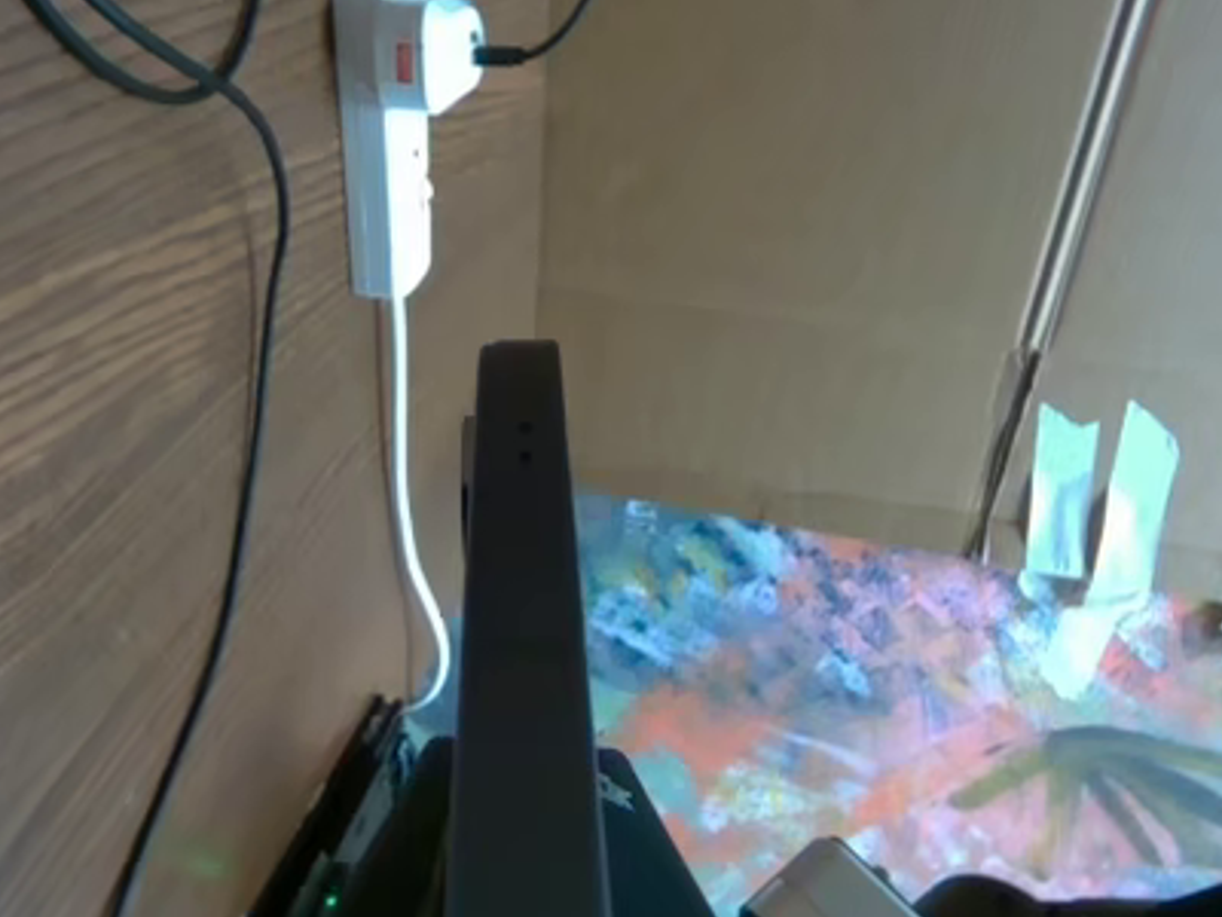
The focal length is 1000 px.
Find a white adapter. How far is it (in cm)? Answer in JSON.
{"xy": [404, 32], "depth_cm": 43.9}
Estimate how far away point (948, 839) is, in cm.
108.6
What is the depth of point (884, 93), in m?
0.775
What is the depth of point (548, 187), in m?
0.880
